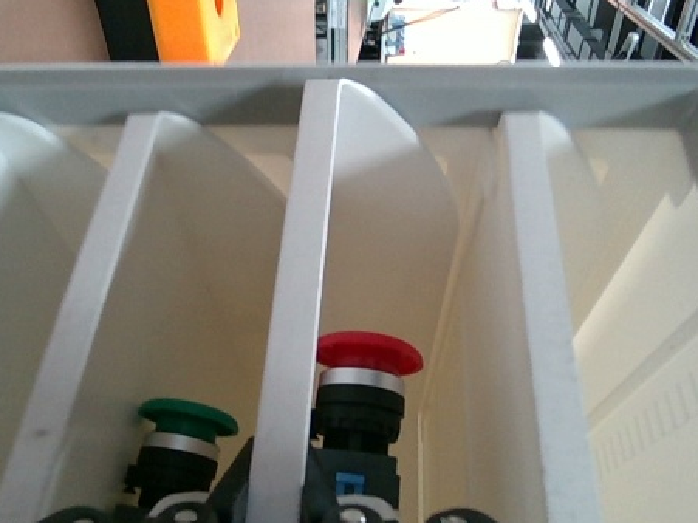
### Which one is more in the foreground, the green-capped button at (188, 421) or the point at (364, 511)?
I'd say the point at (364, 511).

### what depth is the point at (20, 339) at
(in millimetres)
Looks like 237mm.

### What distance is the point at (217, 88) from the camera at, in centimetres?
21.3cm or so.

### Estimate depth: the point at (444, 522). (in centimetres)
Roughly 11.6cm.

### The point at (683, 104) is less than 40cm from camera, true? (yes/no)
Yes

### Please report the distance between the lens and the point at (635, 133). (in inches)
8.7in, roughly.

